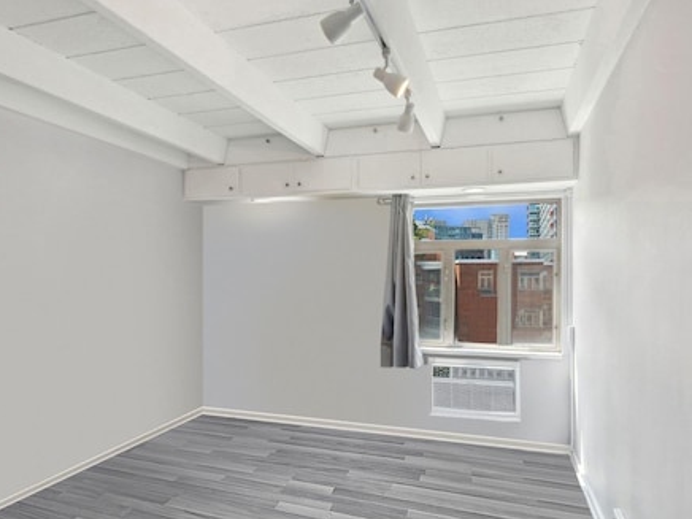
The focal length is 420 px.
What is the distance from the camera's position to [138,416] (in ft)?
11.1

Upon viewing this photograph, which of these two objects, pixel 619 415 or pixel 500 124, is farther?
pixel 500 124

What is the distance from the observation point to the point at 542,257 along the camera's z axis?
3.33m

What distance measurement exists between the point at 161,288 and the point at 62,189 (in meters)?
1.09

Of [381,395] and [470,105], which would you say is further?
[381,395]

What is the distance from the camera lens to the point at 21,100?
8.49ft

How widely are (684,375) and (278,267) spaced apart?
3.17m

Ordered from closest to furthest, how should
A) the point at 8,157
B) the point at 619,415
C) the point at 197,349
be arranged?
the point at 619,415 → the point at 8,157 → the point at 197,349

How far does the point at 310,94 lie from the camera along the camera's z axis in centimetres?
280

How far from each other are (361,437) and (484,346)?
130cm

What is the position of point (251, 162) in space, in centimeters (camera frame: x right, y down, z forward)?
(-81, -83, 372)

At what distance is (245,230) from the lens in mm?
3993

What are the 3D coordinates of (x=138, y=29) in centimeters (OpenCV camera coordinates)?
(-82, -91, 176)

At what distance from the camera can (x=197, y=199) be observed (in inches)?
152

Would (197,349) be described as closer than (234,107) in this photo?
No

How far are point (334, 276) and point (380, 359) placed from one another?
2.72 feet

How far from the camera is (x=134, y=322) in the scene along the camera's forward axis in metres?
3.37

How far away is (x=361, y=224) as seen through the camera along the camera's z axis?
3.65m

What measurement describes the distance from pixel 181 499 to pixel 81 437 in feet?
3.22

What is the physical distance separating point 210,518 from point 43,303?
1.71 meters

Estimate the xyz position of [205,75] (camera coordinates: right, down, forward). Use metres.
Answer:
(-0.68, -0.89, 2.12)

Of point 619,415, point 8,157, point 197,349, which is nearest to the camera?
point 619,415

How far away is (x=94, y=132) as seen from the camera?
3.03m
